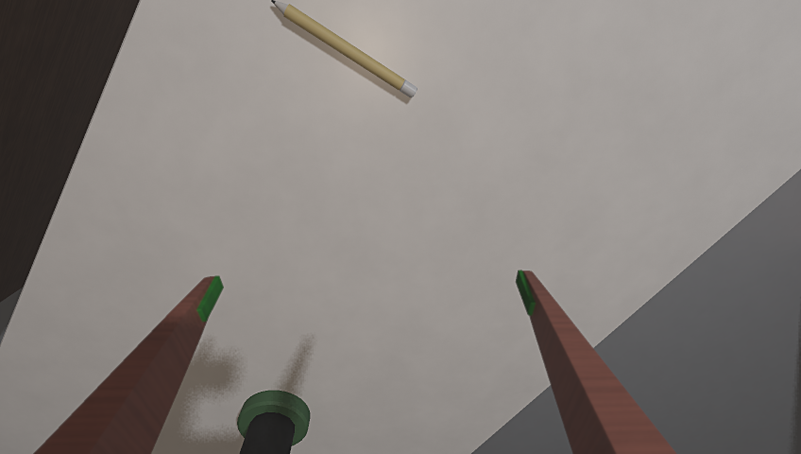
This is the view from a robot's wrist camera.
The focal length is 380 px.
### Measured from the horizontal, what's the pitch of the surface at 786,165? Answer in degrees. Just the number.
0

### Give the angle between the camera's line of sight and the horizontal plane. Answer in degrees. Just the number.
65

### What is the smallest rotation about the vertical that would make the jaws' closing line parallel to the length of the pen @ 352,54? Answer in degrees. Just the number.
32

